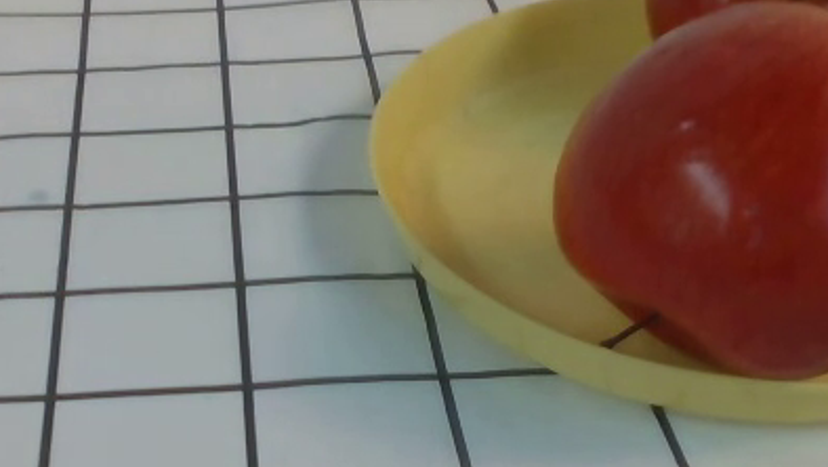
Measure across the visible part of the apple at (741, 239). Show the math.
Physical span ≈ 7.6 cm
Opposite edges: (741, 5), (741, 373)
Span in pixels = 373 - 5 = 368 px
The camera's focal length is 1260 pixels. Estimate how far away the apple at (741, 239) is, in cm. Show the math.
Depth = focal length × physical span / span in pixels = 1260 × 7.6 / 368 = 26.0 cm
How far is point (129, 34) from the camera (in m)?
0.427
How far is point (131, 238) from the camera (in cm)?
34.4
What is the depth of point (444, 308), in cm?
31.7
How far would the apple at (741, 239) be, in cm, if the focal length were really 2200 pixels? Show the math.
Depth = focal length × physical span / span in pixels = 2200 × 7.6 / 368 = 45.4 cm
